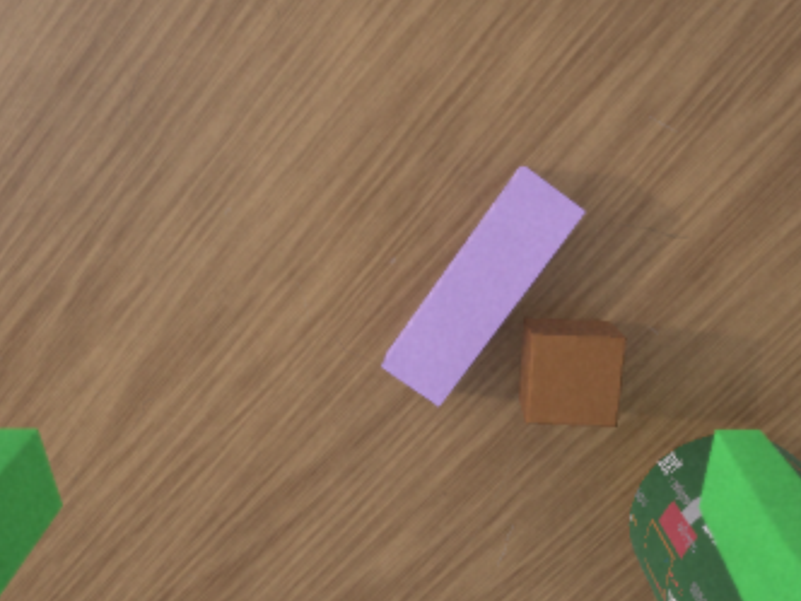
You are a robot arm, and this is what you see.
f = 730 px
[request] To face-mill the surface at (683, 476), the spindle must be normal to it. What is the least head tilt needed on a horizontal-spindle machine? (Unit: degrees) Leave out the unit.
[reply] 0
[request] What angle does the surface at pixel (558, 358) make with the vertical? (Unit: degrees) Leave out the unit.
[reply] 90
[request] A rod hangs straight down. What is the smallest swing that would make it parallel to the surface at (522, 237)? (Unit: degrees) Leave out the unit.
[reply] 90
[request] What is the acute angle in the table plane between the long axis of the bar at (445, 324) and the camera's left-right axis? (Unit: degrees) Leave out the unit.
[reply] 55
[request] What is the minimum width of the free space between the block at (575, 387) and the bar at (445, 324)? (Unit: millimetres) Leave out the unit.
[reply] 9
